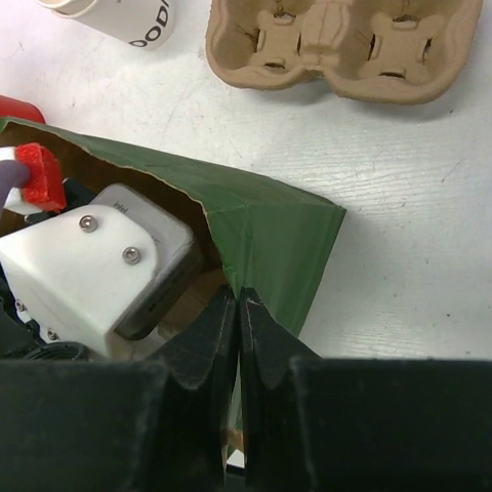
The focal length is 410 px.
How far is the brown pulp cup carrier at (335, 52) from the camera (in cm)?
32.8
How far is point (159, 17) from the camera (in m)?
0.415
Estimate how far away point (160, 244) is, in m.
0.137
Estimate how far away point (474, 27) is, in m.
0.274
